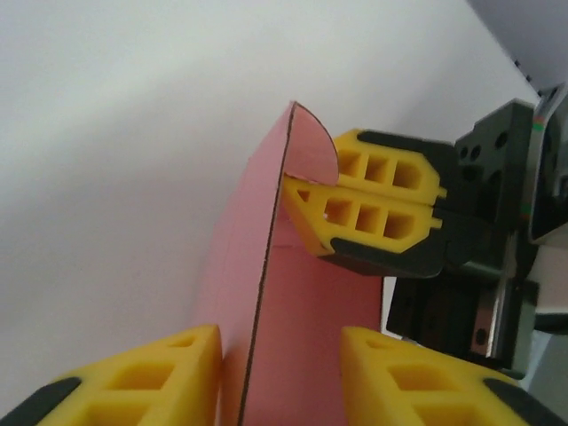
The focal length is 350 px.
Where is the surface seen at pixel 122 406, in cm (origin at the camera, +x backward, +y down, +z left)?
(-5.8, 3.3, 2.7)

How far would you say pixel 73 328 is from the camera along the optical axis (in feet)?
0.658

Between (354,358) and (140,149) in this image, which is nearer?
(354,358)

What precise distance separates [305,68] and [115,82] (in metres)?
0.171

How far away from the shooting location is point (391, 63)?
392mm

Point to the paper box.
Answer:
[302, 311]

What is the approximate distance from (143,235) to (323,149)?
0.155 meters

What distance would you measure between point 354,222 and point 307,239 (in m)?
0.021

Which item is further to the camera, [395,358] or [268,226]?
[268,226]

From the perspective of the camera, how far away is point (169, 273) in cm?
23.1

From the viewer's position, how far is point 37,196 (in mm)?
210

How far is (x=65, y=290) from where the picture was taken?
0.204 metres

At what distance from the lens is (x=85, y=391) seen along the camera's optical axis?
5.9 centimetres

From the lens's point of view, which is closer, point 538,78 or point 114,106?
point 114,106

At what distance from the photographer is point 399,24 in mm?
419

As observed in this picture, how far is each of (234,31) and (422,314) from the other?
0.278 metres

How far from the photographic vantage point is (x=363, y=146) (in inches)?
5.59

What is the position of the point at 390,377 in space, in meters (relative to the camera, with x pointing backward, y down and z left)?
(-0.064, 0.031, -0.020)
